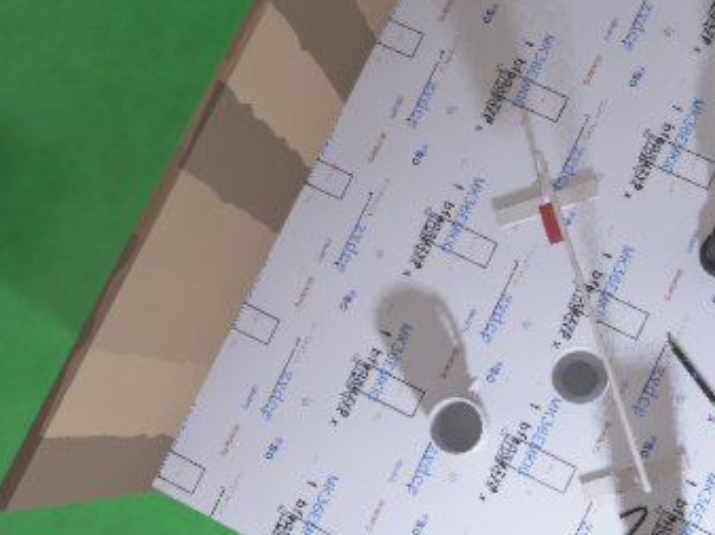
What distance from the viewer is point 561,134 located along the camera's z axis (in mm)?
1745

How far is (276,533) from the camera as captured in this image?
1744 mm

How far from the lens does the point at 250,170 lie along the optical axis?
1577mm

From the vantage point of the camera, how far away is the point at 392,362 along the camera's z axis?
174.6 cm

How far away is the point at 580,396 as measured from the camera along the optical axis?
1471 mm

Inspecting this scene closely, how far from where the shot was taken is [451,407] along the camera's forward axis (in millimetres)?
1715

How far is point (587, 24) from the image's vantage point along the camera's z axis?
1.76 meters
